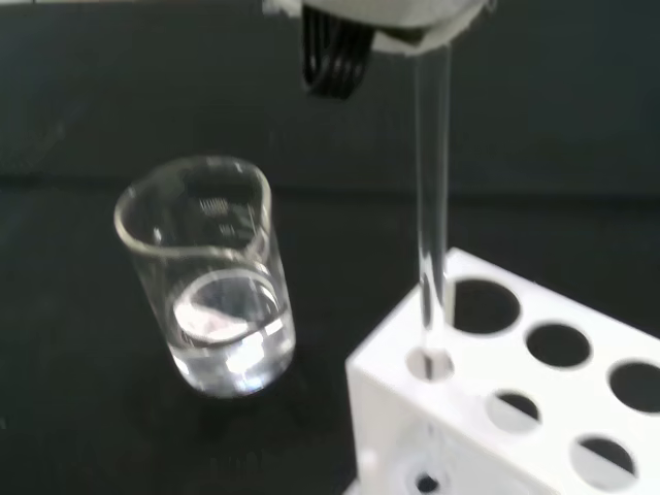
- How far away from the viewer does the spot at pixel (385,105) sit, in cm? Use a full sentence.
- Along the camera's viewing axis, the spot at pixel (385,105) is 51.0 cm out.
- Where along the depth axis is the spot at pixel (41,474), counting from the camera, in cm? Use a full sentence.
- Seen from the camera, the spot at pixel (41,474) lies at a depth of 29.6 cm.
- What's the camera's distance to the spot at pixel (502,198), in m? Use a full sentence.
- Seen from the camera, the spot at pixel (502,198) lies at a depth of 0.413 m.
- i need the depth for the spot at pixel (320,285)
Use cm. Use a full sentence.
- From where the picture was taken, the spot at pixel (320,285) is about 37.0 cm away.
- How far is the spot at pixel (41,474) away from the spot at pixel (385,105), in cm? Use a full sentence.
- The straight-line distance between the spot at pixel (41,474) and the spot at pixel (385,105) is 35.5 cm.
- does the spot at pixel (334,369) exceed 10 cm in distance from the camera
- Yep.
